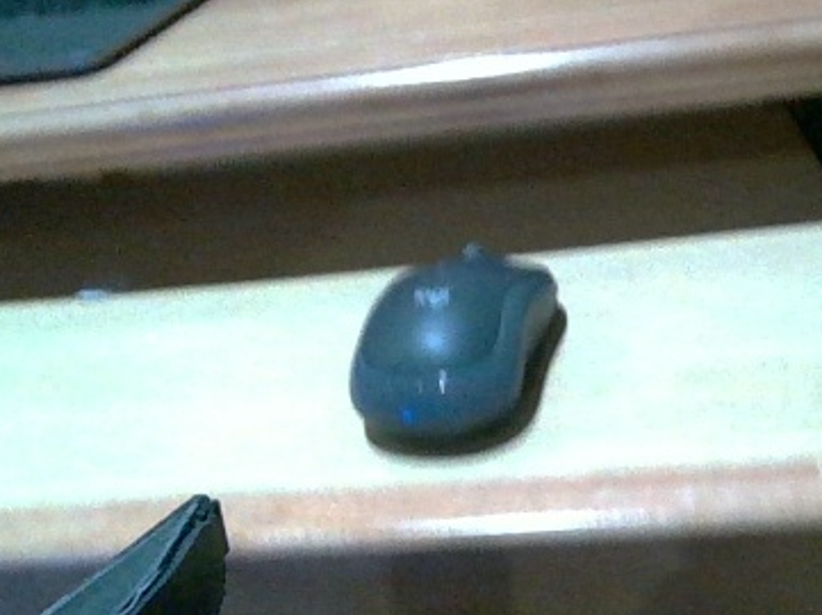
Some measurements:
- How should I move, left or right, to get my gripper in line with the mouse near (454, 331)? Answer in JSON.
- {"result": "left"}
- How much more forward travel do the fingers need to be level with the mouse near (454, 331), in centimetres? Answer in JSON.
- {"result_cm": 15.3}
